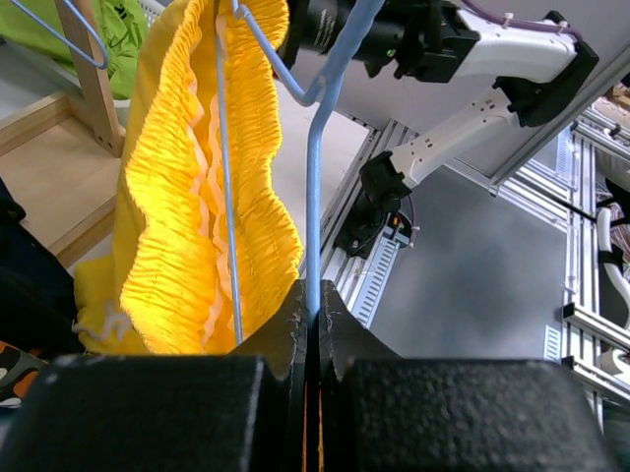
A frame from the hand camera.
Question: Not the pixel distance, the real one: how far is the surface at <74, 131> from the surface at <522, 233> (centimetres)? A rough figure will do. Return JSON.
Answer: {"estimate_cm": 95}

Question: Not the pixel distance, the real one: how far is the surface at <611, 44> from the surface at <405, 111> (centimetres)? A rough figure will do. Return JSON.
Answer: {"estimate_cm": 40}

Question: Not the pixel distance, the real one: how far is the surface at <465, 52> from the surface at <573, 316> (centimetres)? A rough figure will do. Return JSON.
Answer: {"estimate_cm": 64}

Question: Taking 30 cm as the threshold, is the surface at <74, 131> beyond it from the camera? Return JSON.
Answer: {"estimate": true}

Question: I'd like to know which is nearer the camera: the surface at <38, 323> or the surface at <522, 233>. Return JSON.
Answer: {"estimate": "surface at <38, 323>"}

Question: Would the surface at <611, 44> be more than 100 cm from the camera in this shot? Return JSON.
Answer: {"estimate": false}

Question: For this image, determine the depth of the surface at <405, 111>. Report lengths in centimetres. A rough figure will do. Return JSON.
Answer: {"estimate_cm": 92}

